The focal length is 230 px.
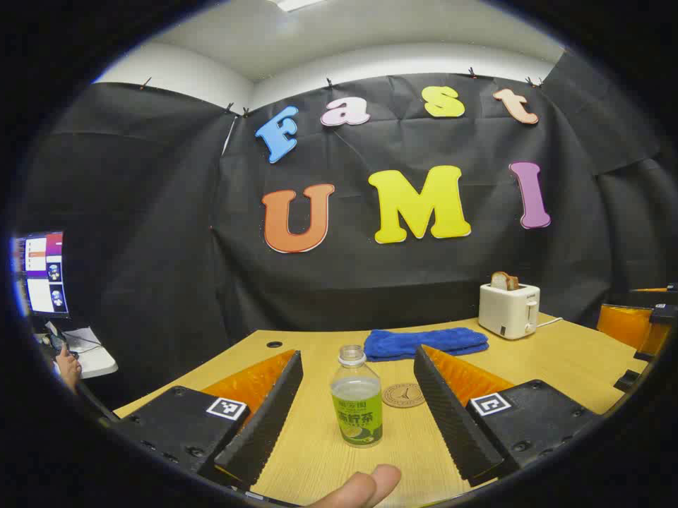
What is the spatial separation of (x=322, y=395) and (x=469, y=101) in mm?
1294

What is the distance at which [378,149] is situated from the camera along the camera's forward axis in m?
0.76

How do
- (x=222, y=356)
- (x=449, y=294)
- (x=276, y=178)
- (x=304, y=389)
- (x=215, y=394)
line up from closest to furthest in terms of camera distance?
(x=215, y=394) < (x=304, y=389) < (x=222, y=356) < (x=449, y=294) < (x=276, y=178)

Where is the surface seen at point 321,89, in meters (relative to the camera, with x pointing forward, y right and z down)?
(0.875, -0.111, -0.968)

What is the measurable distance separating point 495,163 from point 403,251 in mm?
553

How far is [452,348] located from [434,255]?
1.177 feet

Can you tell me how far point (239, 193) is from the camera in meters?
0.88

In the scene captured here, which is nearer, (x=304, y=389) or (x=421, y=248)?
(x=304, y=389)

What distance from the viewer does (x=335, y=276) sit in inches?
29.34

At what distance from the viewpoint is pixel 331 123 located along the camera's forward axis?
0.83 metres

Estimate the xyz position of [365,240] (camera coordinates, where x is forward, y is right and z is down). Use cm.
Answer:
(73.9, 8.7, -4.9)

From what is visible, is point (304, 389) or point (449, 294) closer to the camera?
point (304, 389)

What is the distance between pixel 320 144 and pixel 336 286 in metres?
0.65

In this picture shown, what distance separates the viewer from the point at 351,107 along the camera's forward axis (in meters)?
0.82

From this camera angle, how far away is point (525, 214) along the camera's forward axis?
599 millimetres

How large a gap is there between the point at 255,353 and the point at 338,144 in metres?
0.88

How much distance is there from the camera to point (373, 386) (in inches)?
7.17

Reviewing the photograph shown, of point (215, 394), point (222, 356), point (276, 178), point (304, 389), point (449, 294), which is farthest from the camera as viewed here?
point (276, 178)

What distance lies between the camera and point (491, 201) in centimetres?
64.9

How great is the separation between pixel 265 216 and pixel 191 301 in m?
0.48

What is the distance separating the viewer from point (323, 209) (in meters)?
0.79

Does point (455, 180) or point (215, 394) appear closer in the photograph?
point (215, 394)

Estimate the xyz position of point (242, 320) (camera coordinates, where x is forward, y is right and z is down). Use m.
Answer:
(0.820, -0.394, 0.303)
